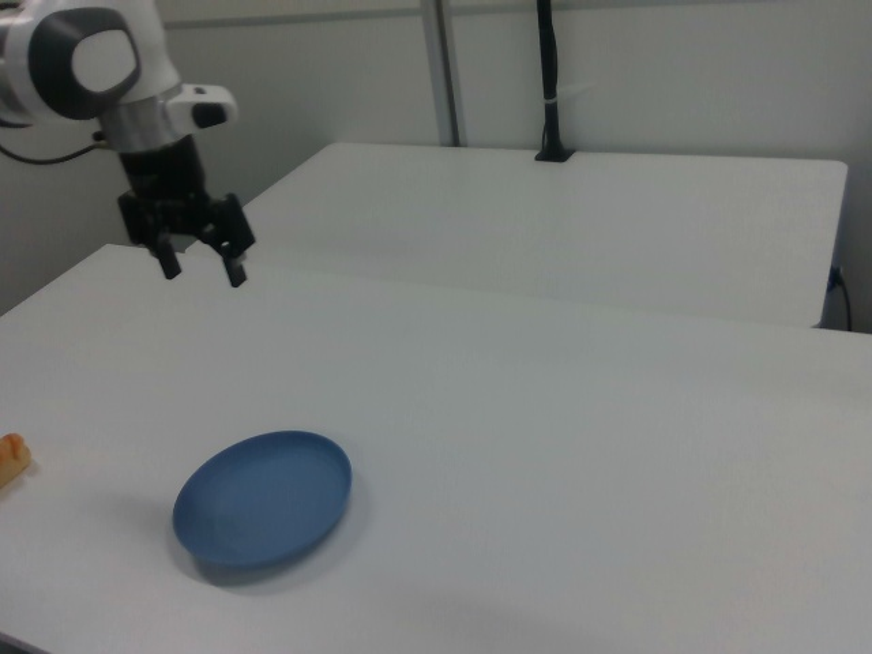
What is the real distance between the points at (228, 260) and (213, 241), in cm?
2.7
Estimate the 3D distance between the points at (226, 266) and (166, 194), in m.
0.100
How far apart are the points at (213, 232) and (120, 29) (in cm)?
22.8
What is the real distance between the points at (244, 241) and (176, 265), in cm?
12.4
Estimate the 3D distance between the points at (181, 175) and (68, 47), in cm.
18.2
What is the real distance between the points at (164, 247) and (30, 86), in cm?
27.9
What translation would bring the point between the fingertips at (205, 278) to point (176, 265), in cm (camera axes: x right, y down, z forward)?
-3.8, -1.7, 1.8
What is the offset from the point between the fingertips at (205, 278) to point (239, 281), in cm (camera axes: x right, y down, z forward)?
4.6, 0.5, -3.1
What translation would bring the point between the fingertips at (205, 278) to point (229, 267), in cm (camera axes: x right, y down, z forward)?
3.8, -0.9, -4.0
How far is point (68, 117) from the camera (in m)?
0.699
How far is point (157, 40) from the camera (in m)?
0.773
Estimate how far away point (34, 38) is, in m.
0.663
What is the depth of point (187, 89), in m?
0.828
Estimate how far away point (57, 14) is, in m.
0.679
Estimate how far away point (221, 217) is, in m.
0.846
